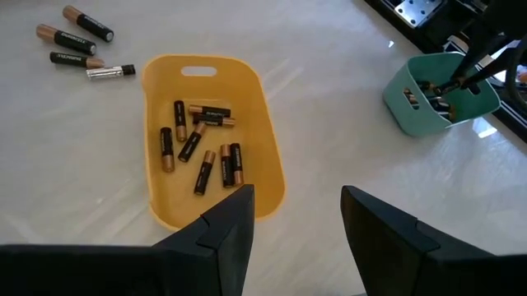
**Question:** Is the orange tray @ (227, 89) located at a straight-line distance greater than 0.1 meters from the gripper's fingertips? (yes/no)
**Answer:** Yes

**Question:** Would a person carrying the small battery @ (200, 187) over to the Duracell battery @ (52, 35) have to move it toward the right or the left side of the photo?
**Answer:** left

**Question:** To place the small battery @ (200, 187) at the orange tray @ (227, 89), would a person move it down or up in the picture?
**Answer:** up

